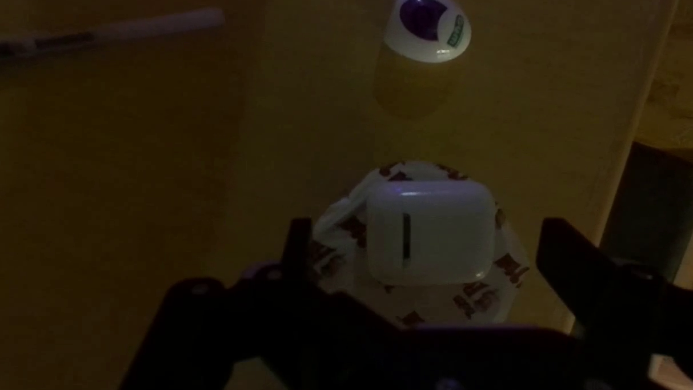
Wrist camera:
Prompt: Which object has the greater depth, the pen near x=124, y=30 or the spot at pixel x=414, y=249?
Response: the pen near x=124, y=30

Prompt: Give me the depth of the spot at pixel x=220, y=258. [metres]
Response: approximately 0.266 m

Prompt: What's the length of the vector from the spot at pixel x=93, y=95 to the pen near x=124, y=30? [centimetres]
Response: approximately 4.3 cm

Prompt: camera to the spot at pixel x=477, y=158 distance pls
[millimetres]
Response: approximately 270 mm

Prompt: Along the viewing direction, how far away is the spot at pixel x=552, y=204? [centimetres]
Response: approximately 27.5 cm

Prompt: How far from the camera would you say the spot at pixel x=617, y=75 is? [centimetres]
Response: approximately 27.0 cm

